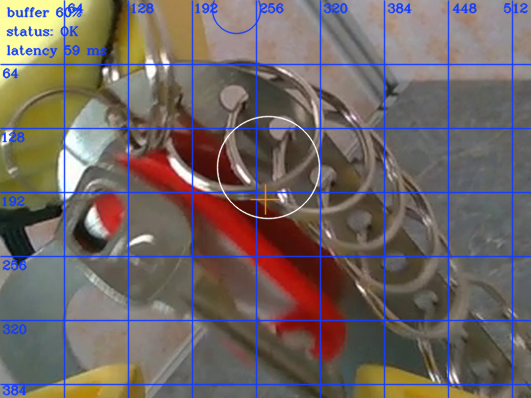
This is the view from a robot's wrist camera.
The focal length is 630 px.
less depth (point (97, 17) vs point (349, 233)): point (97, 17)
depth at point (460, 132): 73.5 cm
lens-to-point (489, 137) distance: 69.4 cm
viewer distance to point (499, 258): 57.3 cm
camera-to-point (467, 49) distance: 77.4 cm
